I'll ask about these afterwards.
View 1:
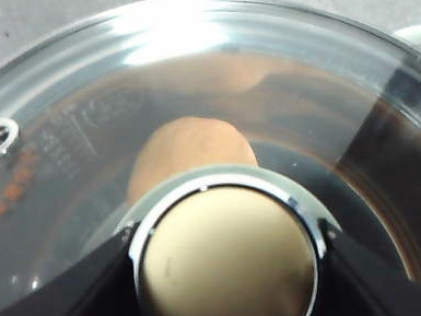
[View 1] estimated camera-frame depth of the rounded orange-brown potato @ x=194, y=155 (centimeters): 18.8
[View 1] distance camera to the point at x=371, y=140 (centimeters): 20.6
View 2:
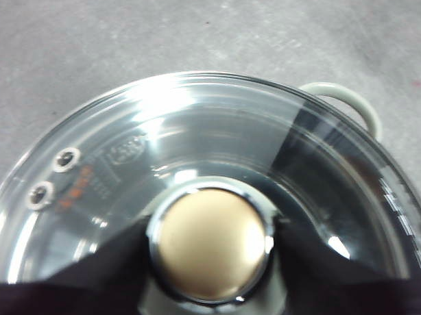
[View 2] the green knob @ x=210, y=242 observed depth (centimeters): 10.7
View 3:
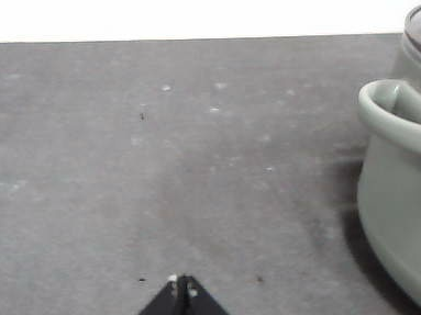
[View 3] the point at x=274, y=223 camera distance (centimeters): 35.8
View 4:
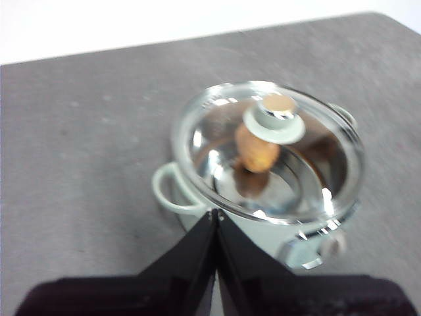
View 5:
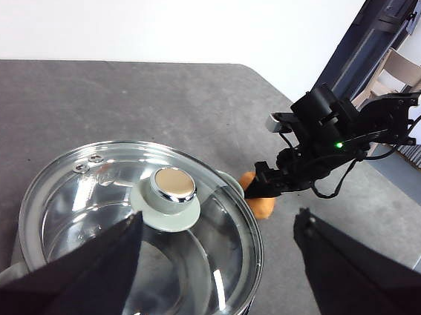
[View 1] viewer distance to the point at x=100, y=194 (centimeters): 20.1
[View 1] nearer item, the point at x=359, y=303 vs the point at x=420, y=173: point at x=359, y=303
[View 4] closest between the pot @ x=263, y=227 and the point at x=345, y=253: pot @ x=263, y=227
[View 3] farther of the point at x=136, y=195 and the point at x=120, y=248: point at x=136, y=195
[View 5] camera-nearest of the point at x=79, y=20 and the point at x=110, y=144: point at x=110, y=144
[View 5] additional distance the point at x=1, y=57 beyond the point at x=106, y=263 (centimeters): 57.8
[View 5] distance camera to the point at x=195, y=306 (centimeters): 40.4
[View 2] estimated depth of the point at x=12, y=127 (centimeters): 35.7
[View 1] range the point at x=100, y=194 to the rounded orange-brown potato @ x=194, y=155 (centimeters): 4.3
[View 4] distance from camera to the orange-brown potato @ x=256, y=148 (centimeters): 36.1
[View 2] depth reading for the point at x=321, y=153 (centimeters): 20.4
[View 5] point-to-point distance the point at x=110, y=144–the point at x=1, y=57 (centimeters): 44.2
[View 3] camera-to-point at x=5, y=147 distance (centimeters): 44.5
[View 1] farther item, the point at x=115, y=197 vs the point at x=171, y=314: point at x=115, y=197
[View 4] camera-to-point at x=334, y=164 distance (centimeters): 41.8
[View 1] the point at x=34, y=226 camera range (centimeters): 19.9
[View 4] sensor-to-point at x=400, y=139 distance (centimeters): 59.3
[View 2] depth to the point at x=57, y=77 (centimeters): 38.7
